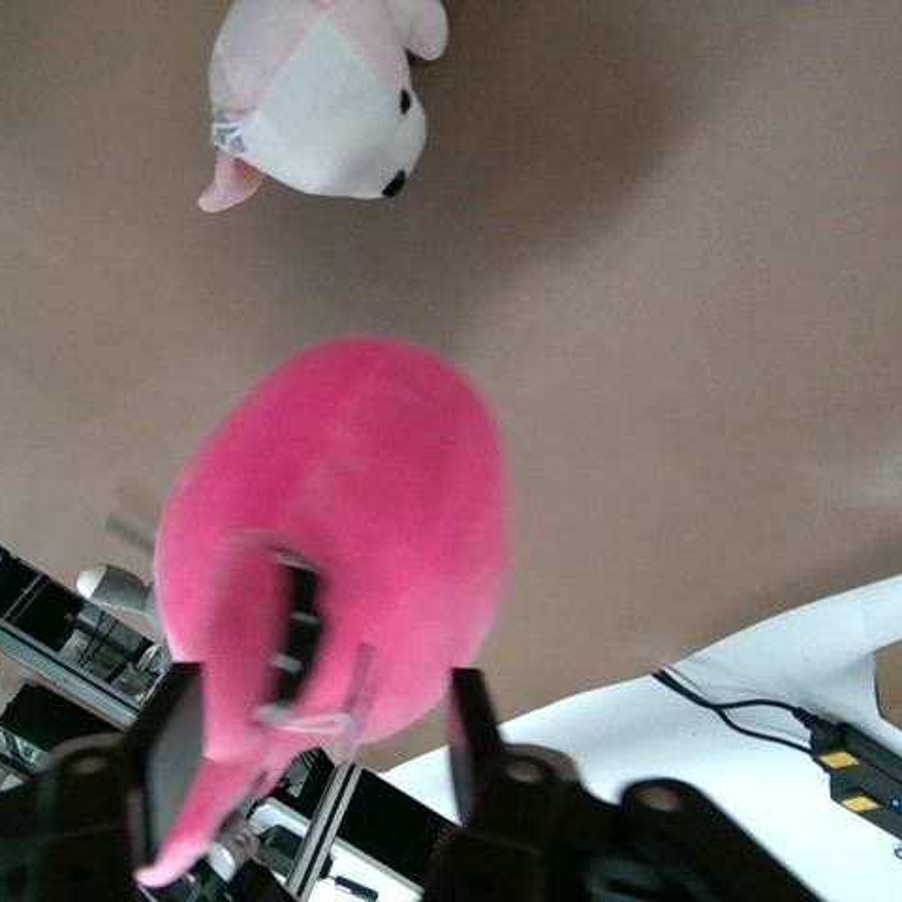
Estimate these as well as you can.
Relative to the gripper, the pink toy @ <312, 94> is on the left.
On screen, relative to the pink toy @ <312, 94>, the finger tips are lower.
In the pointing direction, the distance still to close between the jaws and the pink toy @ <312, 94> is 167 millimetres.
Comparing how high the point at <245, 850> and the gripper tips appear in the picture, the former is lower.
